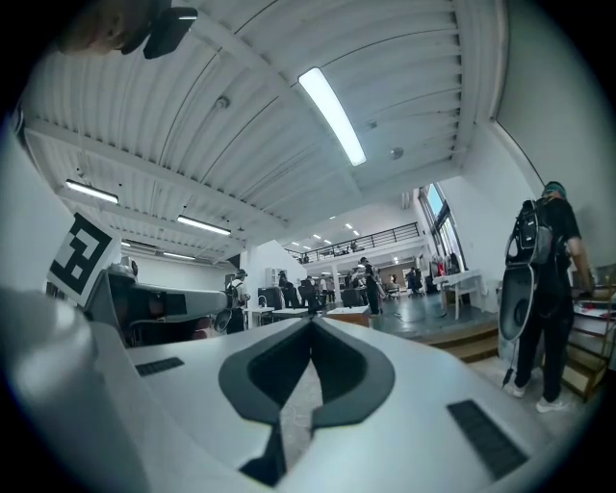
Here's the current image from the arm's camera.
**what depth is the point at x=358, y=142 at
Answer in cm. No need to be exact.**
About 128 centimeters.

**Depth to the point at x=397, y=327, please. Answer in cm. No need to be exact.**
About 216 centimeters.

**Give the range difference of the point at x=344, y=184 relative to the point at x=195, y=142. Answer in cm. No need to be exact.**
About 109 centimeters.

